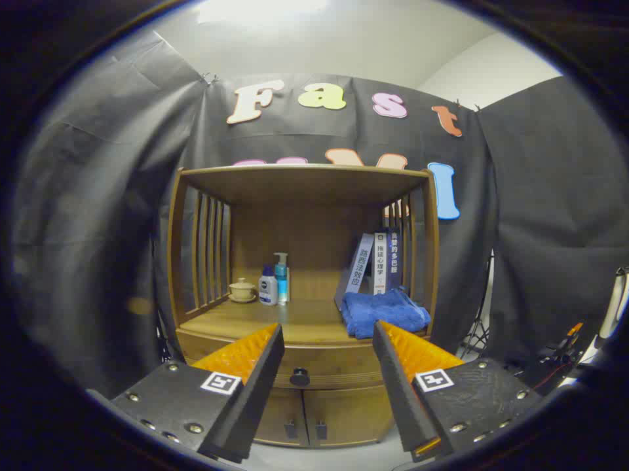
what is distance between the surface at (326, 209) and the surface at (471, 343)
50.0 in
How far does the camera sit from the surface at (471, 343)?
34.9 in
Quick one: the surface at (462, 212) or the surface at (284, 296), which is farther out from the camera?
the surface at (462, 212)
what depth is the surface at (326, 209) at
29.0 in
How far is the surface at (466, 141) from where the picture was taken?
34.6 in
Tell me how far it is between the surface at (479, 303) and the surface at (284, 296).
40.6 in
